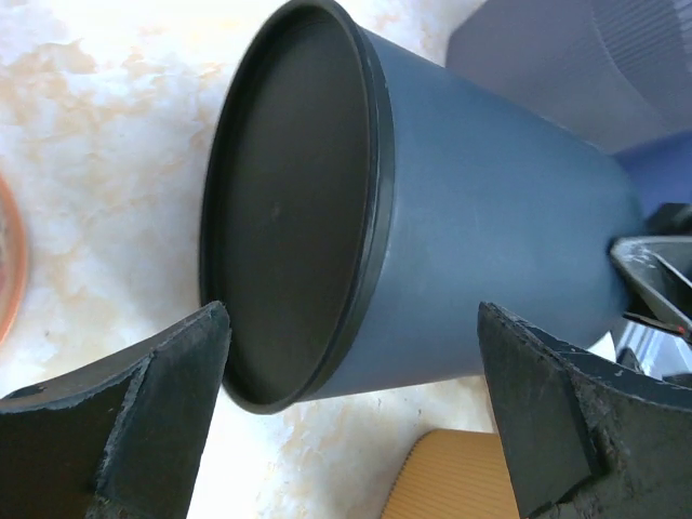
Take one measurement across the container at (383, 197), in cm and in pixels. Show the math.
Real size ≈ 17.6 cm
Opposite edges: (380, 37), (445, 379)
Size in the image = √((445 − 380)² + (379 − 37)²) = 348 px
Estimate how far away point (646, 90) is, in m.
0.404
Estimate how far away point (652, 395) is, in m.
0.071
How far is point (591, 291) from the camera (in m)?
0.257
